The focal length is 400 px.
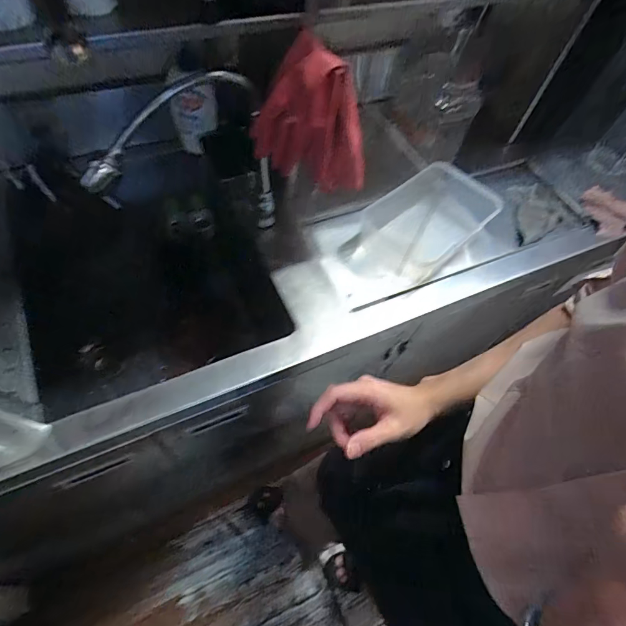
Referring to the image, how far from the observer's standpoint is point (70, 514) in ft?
3.278

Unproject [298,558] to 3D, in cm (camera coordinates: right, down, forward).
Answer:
(-4.5, 73.6, 117.7)

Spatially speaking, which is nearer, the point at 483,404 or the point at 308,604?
the point at 483,404

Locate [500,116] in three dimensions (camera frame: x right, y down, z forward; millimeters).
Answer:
(476, -500, 1037)

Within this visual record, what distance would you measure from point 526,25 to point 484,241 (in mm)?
424

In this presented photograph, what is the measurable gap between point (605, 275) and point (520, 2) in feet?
1.937

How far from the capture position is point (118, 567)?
1.104 metres

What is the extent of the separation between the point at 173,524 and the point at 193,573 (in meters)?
0.148

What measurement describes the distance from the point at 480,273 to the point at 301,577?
39.41 inches

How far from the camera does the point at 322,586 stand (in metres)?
1.141

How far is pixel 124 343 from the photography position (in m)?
0.927

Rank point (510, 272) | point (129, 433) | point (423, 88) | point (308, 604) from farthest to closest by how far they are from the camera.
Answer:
point (308, 604) → point (423, 88) → point (510, 272) → point (129, 433)

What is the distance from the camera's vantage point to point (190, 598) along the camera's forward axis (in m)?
1.110

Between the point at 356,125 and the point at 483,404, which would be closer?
the point at 483,404

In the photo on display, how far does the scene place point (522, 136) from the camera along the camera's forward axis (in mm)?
1094

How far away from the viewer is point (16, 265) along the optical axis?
804mm

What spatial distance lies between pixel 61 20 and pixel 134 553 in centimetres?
125.0

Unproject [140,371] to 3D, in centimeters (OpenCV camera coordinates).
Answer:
(-41.2, 13.9, 93.5)

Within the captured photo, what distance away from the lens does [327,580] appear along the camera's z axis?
1.148m

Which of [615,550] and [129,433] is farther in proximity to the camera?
[129,433]

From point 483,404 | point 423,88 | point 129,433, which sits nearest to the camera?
point 483,404

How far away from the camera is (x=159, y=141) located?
80.3 cm

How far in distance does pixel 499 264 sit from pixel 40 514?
1215 millimetres
